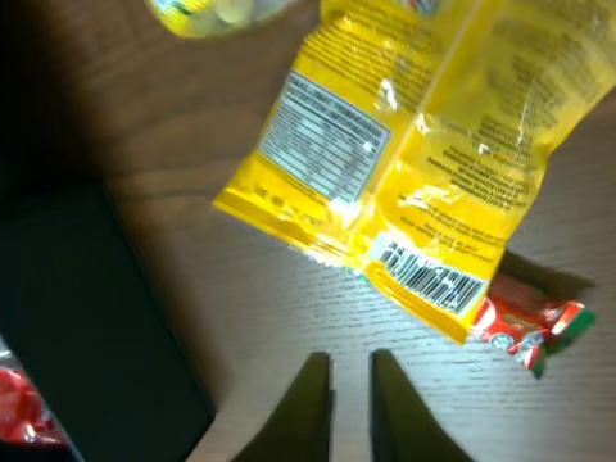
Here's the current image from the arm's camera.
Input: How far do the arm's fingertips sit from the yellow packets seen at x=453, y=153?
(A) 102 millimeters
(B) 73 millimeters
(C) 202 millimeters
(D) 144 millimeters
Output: (B) 73 millimeters
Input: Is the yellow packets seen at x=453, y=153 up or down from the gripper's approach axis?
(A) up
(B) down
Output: (A) up
